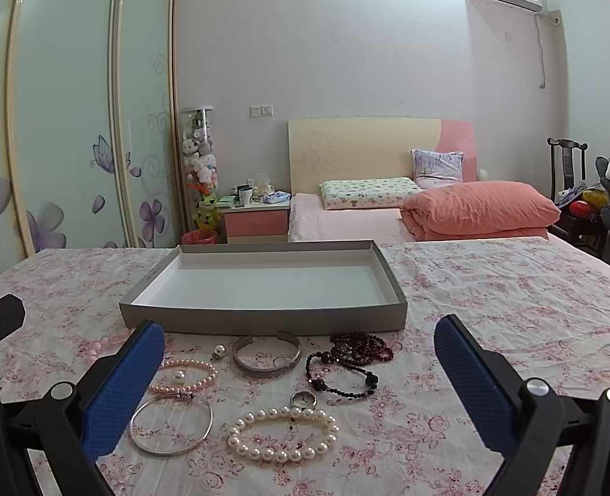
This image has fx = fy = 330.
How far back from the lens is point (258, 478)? About 17.7 centimetres.
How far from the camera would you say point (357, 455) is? About 19.3 centimetres.
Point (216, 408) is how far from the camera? About 24.1 centimetres.
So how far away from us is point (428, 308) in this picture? About 37.2 centimetres.
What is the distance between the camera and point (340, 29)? About 206.8 centimetres.
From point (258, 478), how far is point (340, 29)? About 263.3 centimetres.
